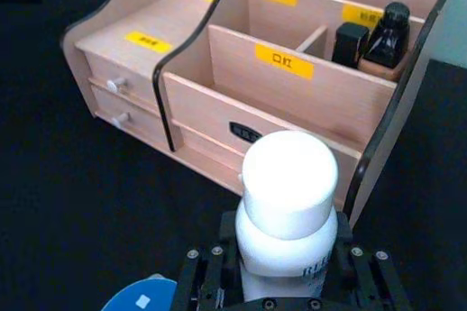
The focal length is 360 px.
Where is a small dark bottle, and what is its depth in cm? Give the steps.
Location: (389, 39)
Endpoints: (378, 63), (407, 6)
Span in the image = √((407 - 378)² + (63 - 6)²) = 64 px
True span ≈ 4.1 cm
Distance from the camera = focal length · true span / span in the image = 360 · 4.1 / 64 = 23.1 cm
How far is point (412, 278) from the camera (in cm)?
24.0
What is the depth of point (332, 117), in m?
0.274
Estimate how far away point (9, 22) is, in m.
0.516
